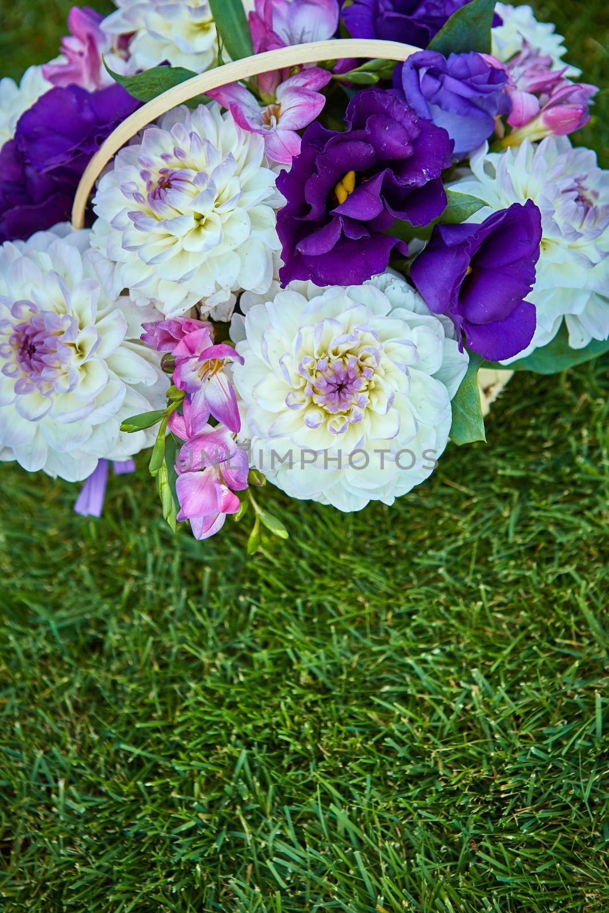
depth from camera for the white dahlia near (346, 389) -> Around 0.517m.
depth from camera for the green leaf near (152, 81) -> Around 0.560m.
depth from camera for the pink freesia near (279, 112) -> Around 0.546m.
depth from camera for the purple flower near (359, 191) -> Around 0.511m.
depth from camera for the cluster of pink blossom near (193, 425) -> Around 0.529m.
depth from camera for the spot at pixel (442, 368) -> Around 0.536m.
